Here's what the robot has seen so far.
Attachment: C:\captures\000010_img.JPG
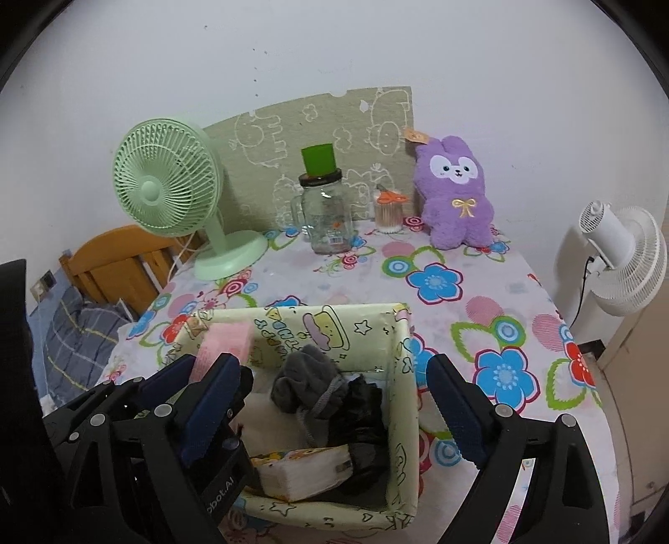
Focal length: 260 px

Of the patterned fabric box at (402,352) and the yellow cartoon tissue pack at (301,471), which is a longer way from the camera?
The patterned fabric box.
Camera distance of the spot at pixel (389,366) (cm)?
20.7 cm.
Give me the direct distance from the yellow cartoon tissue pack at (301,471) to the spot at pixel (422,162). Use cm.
47.9 cm.
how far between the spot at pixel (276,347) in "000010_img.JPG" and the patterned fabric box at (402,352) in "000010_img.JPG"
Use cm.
12.0 cm.
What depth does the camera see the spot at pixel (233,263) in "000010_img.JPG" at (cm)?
47.3 cm.
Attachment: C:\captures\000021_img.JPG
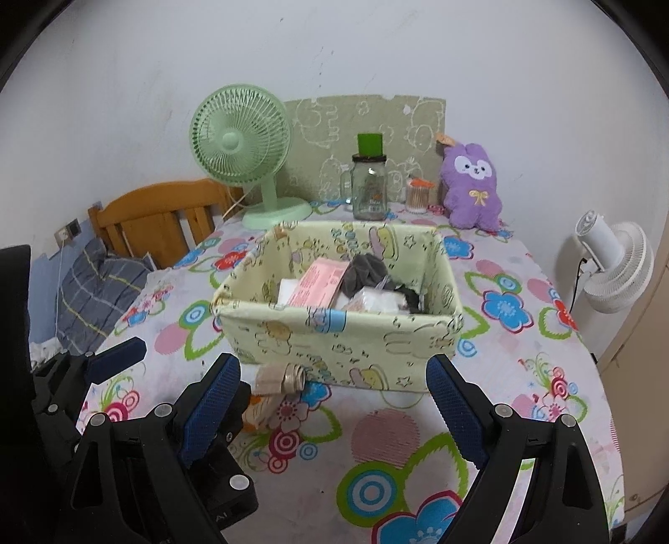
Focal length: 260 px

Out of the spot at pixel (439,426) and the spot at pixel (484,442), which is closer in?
The spot at pixel (484,442).
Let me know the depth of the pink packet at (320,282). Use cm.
26.3 cm.
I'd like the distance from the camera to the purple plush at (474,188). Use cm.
45.8 cm.
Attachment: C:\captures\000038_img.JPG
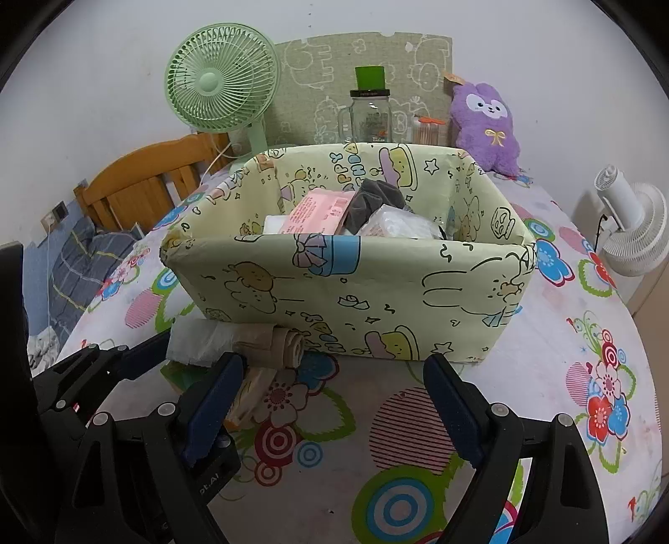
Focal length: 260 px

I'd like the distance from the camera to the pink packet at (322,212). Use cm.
18.9 cm.
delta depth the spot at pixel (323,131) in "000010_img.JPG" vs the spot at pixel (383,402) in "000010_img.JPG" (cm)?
24.4 cm.
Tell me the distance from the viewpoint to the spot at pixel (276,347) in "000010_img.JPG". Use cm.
22.8 cm.
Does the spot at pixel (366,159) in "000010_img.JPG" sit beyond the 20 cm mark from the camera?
Yes.
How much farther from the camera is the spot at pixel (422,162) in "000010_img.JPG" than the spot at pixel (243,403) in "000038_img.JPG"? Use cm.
27.4 cm.
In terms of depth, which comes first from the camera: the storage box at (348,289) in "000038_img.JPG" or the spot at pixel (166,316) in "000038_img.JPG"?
The storage box at (348,289) in "000038_img.JPG".
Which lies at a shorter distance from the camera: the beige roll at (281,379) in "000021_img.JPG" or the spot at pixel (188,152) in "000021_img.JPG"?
The beige roll at (281,379) in "000021_img.JPG".
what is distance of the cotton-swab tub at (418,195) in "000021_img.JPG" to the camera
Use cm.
54.1 cm.
